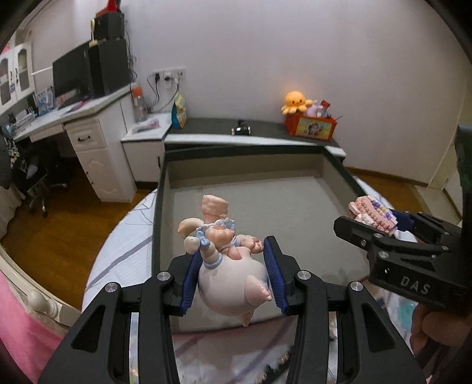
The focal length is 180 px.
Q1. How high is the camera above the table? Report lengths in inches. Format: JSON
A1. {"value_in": 7.7}

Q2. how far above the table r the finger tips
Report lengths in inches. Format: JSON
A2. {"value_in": 3.1}

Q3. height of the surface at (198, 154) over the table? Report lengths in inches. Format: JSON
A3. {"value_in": 1.9}

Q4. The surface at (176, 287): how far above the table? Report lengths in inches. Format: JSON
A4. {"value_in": 4.6}

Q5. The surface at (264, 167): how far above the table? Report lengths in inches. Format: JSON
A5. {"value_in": 0.7}

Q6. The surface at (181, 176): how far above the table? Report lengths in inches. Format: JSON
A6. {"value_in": 0.6}

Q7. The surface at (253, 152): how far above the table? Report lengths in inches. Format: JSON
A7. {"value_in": 1.8}

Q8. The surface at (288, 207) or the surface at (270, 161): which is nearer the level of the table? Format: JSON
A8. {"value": "surface at (288, 207)"}

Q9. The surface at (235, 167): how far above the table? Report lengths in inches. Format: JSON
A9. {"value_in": 0.9}

